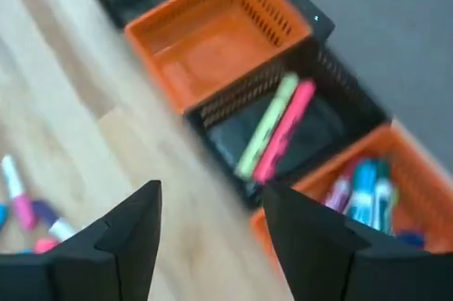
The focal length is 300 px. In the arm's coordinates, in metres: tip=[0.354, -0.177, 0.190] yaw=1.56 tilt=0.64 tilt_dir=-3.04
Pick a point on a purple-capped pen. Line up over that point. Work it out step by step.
Purple-capped pen: at (61, 229)
Going straight down, the gripper lands at: (211, 209)
Error right in the picture ≈ -0.155 m
Error up in the picture ≈ -0.021 m
Picture right, in the arm's axes = (cos(yaw), sin(yaw)) = (cos(1.56), sin(1.56)) = (0.011, 1.000)
Picture up, in the arm's axes = (-sin(yaw), cos(yaw)) = (-1.000, 0.011)
Move = error right × picture right + error up × picture up = -0.155 × (0.011, 1.000) + (-0.021) × (-1.000, 0.011) = (0.019, -0.155) m
New position = tip + move = (0.354, -0.177) + (0.019, -0.155) = (0.373, -0.332) m
Distance to move = √(0.019² + (-0.155)²) = 0.156 m
Lined up to begin with (within 0.02 m)? 0.156 ≥ 0.02, so no
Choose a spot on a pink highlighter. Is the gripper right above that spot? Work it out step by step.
Pink highlighter: at (277, 147)
Going straight down, the gripper lands at: (211, 209)
Error right in the picture ≈ 0.067 m
Error up in the picture ≈ 0.060 m
Picture right, in the arm's axes = (cos(yaw), sin(yaw)) = (cos(1.56), sin(1.56)) = (0.011, 1.000)
Picture up, in the arm's axes = (-sin(yaw), cos(yaw)) = (-1.000, 0.011)
Move = error right × picture right + error up × picture up = 0.067 × (0.011, 1.000) + 0.060 × (-1.000, 0.011) = (-0.059, 0.068) m
New position = tip + move = (0.354, -0.177) + (-0.059, 0.068) = (0.295, -0.109) m
Distance to move = √((-0.059)² + 0.068²) = 0.090 m
Lined up (within 0.02 m)? 0.090 ≥ 0.02, so no
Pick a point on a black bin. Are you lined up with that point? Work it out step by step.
Black bin: at (343, 114)
Going straight down, the gripper lands at: (211, 209)
Error right in the picture ≈ 0.138 m
Error up in the picture ≈ 0.093 m
Picture right, in the arm's axes = (cos(yaw), sin(yaw)) = (cos(1.56), sin(1.56)) = (0.011, 1.000)
Picture up, in the arm's axes = (-sin(yaw), cos(yaw)) = (-1.000, 0.011)
Move = error right × picture right + error up × picture up = 0.138 × (0.011, 1.000) + 0.093 × (-1.000, 0.011) = (-0.091, 0.139) m
New position = tip + move = (0.354, -0.177) + (-0.091, 0.139) = (0.263, -0.038) m
Distance to move = √((-0.091)² + 0.139²) = 0.166 m
Lined up (within 0.02 m)? 0.166 ≥ 0.02, so no
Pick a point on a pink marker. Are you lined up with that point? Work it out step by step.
Pink marker: at (18, 197)
Going straight down, the gripper lands at: (211, 209)
Error right in the picture ≈ -0.206 m
Error up in the picture ≈ 0.013 m
Picture right, in the arm's axes = (cos(yaw), sin(yaw)) = (cos(1.56), sin(1.56)) = (0.011, 1.000)
Picture up, in the arm's axes = (-sin(yaw), cos(yaw)) = (-1.000, 0.011)
Move = error right × picture right + error up × picture up = -0.206 × (0.011, 1.000) + 0.013 × (-1.000, 0.011) = (-0.015, -0.206) m
New position = tip + move = (0.354, -0.177) + (-0.015, -0.206) = (0.339, -0.383) m
Distance to move = √((-0.015)² + (-0.206)²) = 0.207 m
Lined up (within 0.02 m)? 0.207 ≥ 0.02, so no
